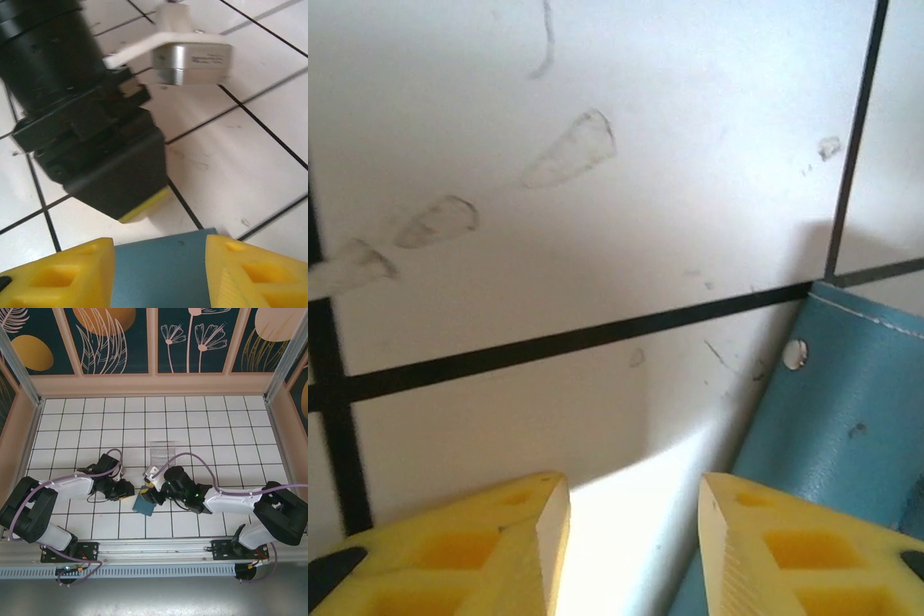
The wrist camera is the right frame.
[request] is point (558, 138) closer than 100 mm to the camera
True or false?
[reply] true
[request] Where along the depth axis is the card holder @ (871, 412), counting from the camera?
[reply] 9.5 cm
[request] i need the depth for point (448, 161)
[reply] 6.4 cm
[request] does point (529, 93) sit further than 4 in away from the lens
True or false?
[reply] false
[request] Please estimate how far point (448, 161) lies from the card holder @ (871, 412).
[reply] 8.5 cm
